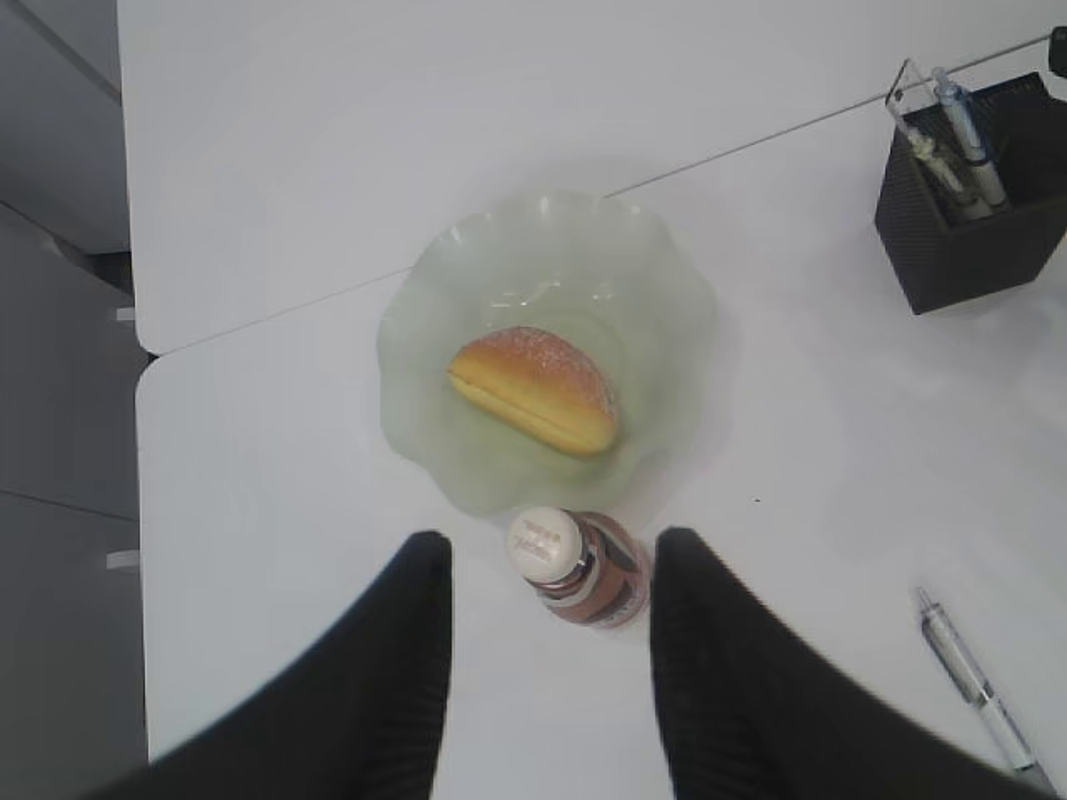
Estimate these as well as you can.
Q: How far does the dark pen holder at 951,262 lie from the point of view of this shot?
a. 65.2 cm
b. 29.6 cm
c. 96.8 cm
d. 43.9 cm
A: d
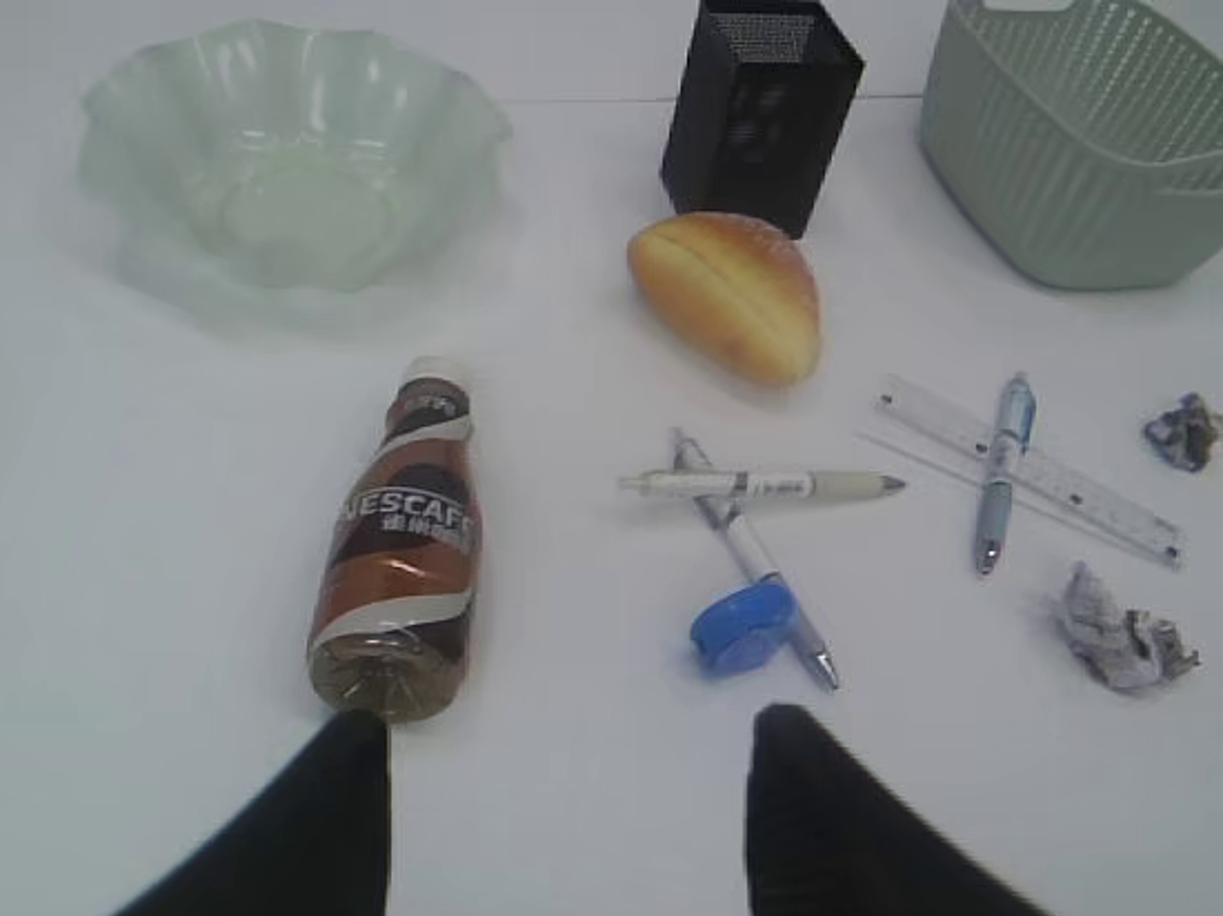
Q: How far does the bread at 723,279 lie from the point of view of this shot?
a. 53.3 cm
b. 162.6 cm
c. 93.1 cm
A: a
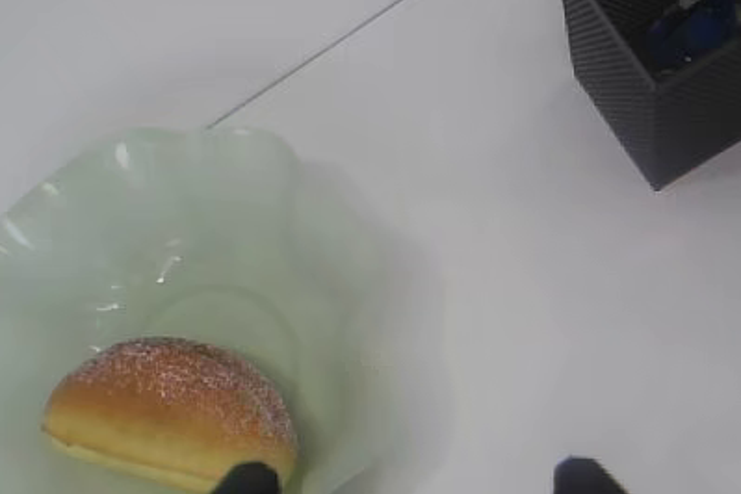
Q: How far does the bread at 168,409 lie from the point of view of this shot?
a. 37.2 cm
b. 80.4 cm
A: a
